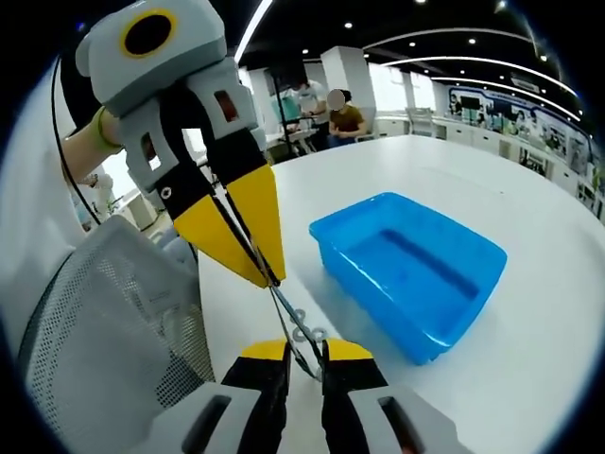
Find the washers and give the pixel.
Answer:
(299, 333)

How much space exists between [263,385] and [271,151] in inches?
115.92

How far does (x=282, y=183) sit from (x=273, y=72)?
1732mm

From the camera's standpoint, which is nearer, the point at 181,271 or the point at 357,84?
the point at 181,271

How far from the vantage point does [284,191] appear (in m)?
0.449

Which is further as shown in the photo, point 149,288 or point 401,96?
point 401,96

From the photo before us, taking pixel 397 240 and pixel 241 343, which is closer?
pixel 241 343

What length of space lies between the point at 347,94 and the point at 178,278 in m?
2.147

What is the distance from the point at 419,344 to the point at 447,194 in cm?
32.7

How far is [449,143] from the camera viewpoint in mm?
694

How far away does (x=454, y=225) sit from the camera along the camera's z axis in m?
0.156

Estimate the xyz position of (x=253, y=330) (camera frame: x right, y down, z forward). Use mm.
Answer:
(-49, 84, 172)

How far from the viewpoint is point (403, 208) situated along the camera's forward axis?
0.214 metres

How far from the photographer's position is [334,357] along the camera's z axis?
78 millimetres

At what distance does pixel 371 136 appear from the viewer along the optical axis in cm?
194.0

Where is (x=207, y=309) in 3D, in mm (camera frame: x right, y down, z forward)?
(-113, 78, 201)

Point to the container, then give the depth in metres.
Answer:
(416, 270), 0.186 metres

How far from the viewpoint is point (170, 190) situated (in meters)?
0.072

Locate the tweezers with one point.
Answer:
(288,317)

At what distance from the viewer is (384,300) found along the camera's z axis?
0.410ft
